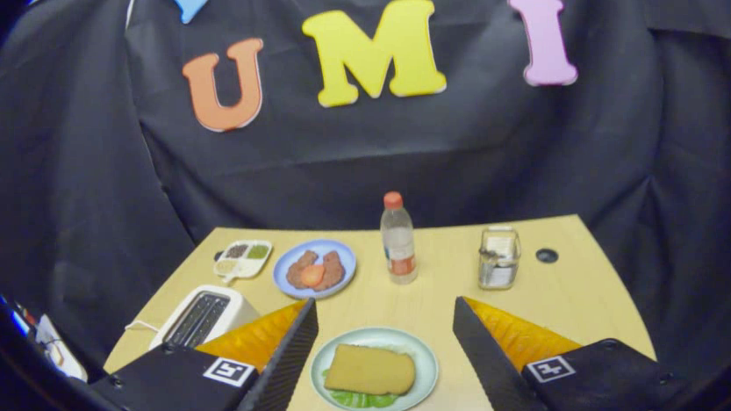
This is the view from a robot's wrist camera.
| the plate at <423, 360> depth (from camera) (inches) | 15 |
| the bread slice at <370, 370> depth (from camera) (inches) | 14 |
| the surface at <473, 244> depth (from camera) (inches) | 26 |
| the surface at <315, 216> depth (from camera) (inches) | 36 |
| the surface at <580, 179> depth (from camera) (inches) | 27 |
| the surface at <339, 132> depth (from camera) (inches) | 31 |
